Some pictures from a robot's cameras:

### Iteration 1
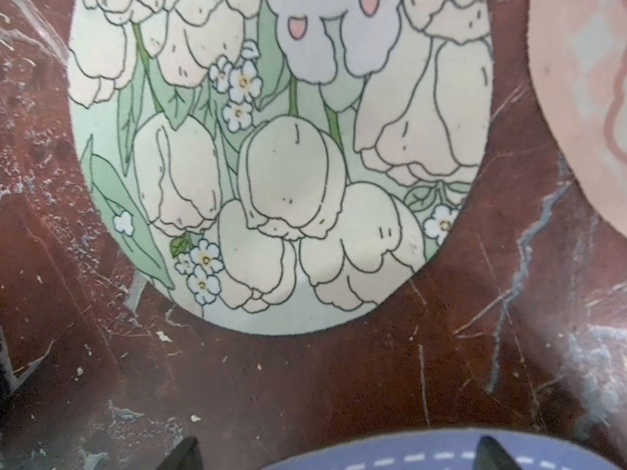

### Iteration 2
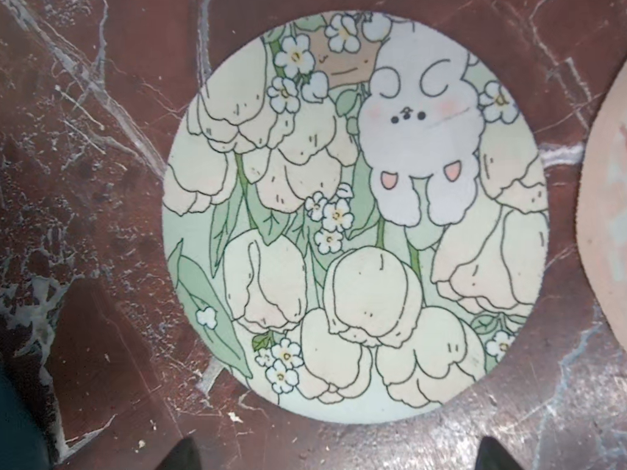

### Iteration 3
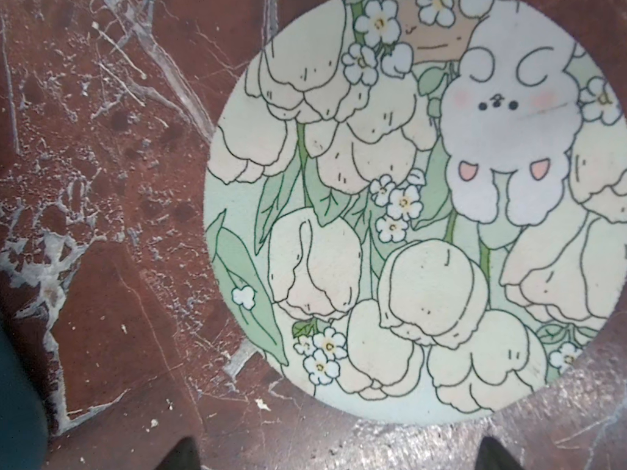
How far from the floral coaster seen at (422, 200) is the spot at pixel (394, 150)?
approx. 2.3 cm

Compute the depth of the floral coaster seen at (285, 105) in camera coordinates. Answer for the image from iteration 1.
approx. 15.5 cm

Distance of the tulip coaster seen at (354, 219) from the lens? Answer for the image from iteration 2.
approx. 18.9 cm

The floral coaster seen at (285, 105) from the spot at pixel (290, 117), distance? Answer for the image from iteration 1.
approx. 0.5 cm

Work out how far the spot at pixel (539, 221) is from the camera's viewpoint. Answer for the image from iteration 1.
approx. 13.0 cm

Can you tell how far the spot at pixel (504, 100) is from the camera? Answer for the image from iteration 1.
approx. 12.8 cm

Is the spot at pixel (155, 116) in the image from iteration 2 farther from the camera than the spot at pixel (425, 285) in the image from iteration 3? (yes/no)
yes

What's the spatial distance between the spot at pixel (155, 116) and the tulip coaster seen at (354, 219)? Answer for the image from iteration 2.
approx. 11.4 cm

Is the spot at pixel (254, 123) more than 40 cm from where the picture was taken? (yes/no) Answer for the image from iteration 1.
no

